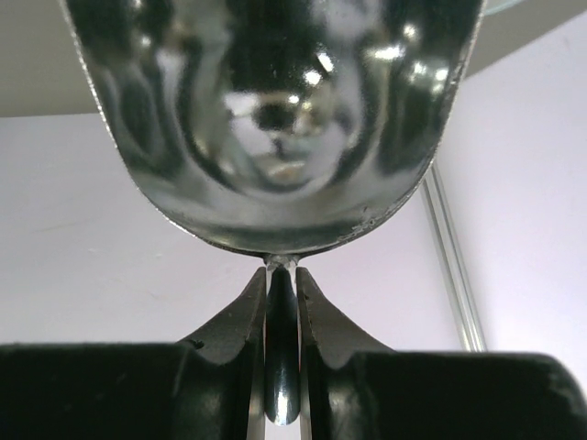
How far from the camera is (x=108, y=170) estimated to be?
434 mm

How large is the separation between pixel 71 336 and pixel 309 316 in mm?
404

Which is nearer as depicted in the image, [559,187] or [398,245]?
[559,187]

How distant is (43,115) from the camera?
1.205 ft

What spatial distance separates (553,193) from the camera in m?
0.54

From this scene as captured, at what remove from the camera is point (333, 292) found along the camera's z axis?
0.56 metres

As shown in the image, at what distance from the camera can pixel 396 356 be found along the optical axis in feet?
0.11

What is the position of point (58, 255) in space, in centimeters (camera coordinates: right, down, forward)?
(-26.4, 3.6, 40.0)

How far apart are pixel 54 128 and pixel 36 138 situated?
0.02 metres

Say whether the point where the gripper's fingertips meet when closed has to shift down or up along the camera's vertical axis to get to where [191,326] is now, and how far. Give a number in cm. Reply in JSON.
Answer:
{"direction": "down", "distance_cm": 11.1}

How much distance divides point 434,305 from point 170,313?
0.47m

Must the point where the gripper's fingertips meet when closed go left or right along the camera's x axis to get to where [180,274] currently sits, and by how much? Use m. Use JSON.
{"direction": "left", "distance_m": 0.141}

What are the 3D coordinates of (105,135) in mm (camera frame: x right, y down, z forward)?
(-230, -107, 435)

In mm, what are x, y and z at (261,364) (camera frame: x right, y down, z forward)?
(-8, 35, 89)

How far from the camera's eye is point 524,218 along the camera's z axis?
58.1 centimetres

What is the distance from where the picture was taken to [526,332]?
0.61m

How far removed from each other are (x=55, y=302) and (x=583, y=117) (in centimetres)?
70.7

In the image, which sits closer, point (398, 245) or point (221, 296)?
point (221, 296)

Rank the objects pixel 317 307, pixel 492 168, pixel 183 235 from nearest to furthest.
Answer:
pixel 317 307, pixel 183 235, pixel 492 168

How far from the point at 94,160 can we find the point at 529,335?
28.54 inches

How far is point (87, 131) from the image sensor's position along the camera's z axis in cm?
42.6

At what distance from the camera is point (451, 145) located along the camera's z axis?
0.66 m

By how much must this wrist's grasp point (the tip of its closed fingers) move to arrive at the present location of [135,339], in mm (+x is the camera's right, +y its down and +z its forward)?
(-182, 117, 271)

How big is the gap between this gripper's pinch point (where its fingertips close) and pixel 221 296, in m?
0.35

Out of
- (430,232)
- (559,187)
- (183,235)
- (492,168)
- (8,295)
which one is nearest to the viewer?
(8,295)

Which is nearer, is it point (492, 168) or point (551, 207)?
point (551, 207)

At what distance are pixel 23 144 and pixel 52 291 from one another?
0.552 feet
